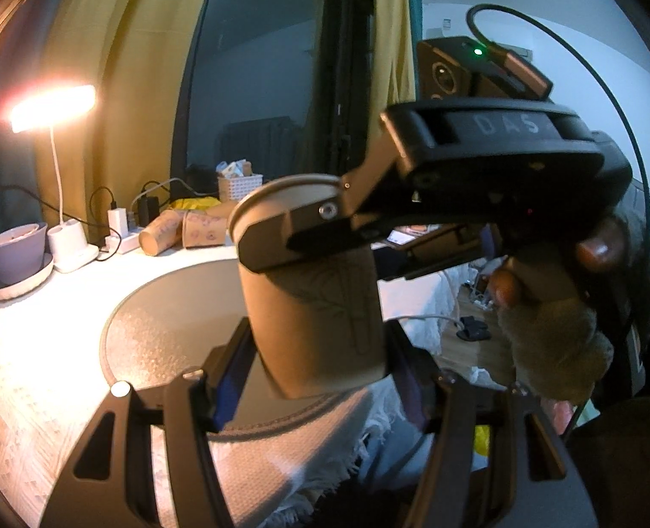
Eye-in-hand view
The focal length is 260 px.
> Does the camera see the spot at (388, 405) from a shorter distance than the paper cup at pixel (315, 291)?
No.
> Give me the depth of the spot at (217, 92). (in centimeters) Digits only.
62.9
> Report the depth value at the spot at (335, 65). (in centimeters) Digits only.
101.3
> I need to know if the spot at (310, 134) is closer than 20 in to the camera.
No.
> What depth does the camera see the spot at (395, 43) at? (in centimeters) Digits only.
94.3
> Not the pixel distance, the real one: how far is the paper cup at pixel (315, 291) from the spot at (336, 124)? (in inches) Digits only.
48.6
